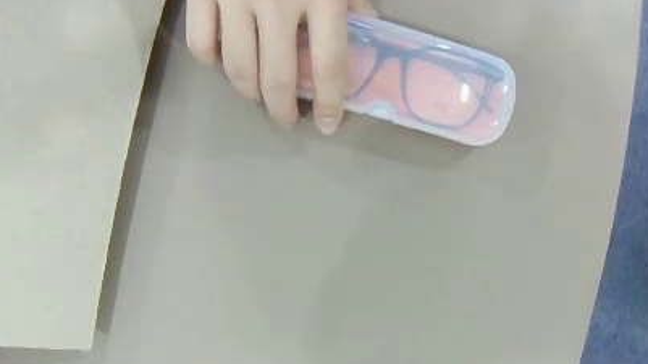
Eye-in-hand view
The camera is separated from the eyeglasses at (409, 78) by thirty-six centimetres.
